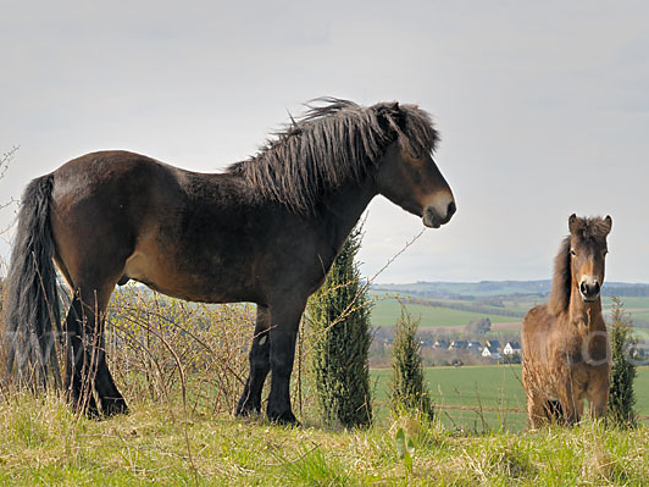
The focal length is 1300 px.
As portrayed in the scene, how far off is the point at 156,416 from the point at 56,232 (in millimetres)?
1754

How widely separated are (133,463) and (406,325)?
52.3ft

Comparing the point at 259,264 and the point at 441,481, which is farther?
the point at 259,264

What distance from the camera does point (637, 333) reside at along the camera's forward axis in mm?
27450

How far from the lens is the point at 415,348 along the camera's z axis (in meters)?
24.5

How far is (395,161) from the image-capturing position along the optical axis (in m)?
11.6

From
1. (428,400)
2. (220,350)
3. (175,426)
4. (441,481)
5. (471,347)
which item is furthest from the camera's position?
(471,347)

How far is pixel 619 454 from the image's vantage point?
28.9 ft

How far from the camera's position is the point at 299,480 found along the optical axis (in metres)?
7.84

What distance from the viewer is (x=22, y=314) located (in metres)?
10.6

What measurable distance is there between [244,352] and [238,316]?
1.84ft

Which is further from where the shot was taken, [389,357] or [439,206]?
[389,357]

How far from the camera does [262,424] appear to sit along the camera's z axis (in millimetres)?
11322

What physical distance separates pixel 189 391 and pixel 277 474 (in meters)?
8.54

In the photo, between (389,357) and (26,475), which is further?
(389,357)

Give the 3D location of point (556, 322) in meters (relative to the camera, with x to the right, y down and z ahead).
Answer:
(2.63, 0.90, 14.68)

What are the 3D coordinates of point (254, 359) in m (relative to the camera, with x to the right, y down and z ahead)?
(-0.65, 1.08, 12.08)

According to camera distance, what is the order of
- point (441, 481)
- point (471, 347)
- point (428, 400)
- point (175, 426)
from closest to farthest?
point (441, 481)
point (175, 426)
point (428, 400)
point (471, 347)

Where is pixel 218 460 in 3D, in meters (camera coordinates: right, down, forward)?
(-0.70, 1.45, 8.64)

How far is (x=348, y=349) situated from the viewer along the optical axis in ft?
68.3

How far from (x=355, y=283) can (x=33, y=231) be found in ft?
35.4

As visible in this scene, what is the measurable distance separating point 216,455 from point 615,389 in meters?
20.5

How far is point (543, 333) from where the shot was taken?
590 inches
